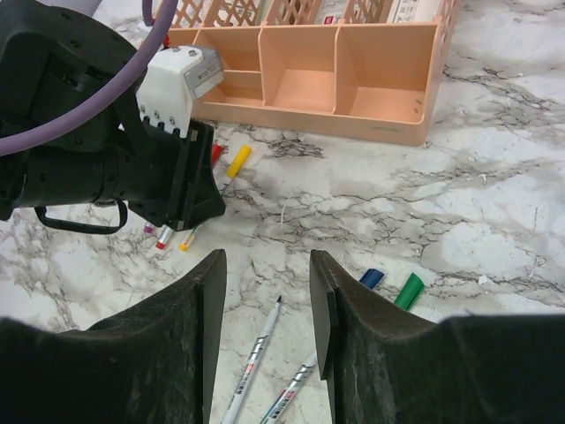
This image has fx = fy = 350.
To be in line with the yellow-capped pen seen at [244, 152], the fingertips should slide 36 millimetres to the left.
The blue cap seen at [373, 276] sits 182 millimetres from the gripper's fingertips.
Counting only the direction the gripper points, the yellow-capped pen seen at [244, 152] is ahead of the jaw tips by 228 millimetres.
